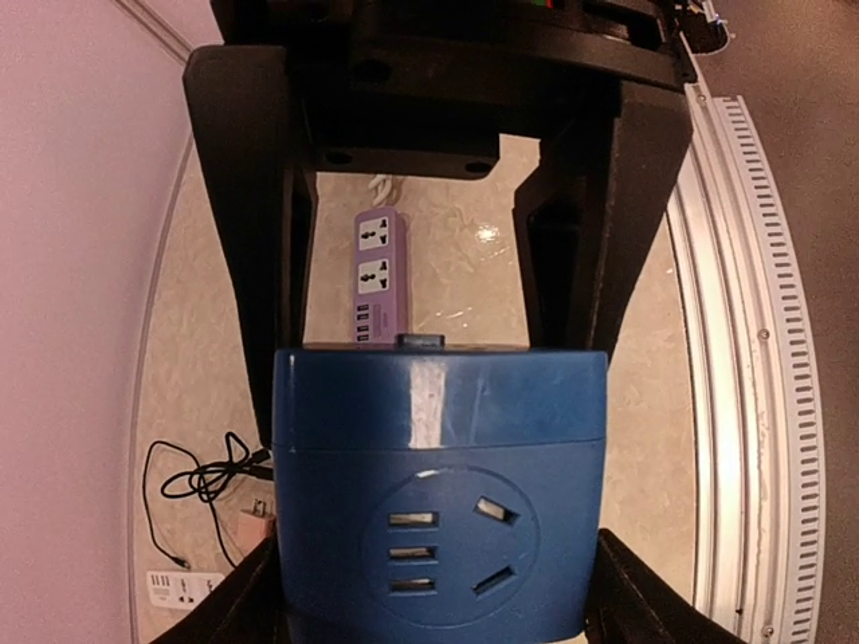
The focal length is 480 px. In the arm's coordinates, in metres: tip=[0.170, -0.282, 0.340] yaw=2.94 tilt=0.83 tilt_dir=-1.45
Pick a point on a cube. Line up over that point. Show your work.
Cube: at (435, 497)
Spot straight below the gripper: (436, 557)
Gap right in the picture ≈ 0.009 m
Gap up in the picture ≈ 0.015 m
Picture right, in the arm's axes = (cos(yaw), sin(yaw)) = (cos(2.94), sin(2.94)) = (-0.980, 0.200)
Picture up, in the arm's axes = (-sin(yaw), cos(yaw)) = (-0.200, -0.980)
Move = gap right · picture right + gap up · picture up = 0.009 · (-0.980, 0.200) + 0.015 · (-0.200, -0.980) = (-0.012, -0.013) m
New position = tip + move = (0.170, -0.282) + (-0.012, -0.013) = (0.158, -0.295) m
Length of the move = √((-0.012)² + (-0.013)²) = 0.018 m
Lined up to begin with (within 0.02 m)? 0.018 < 0.02, so yes
